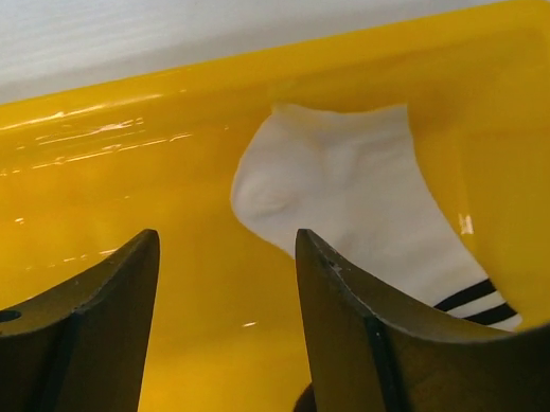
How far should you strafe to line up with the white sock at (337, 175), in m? Best guess: 0.052 m right.
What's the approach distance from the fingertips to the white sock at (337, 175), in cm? Roughly 5.3 cm ahead of the tips.
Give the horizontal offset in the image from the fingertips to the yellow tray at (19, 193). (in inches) 4.1 in left, approximately.
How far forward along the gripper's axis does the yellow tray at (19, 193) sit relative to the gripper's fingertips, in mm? Close to 48 mm.
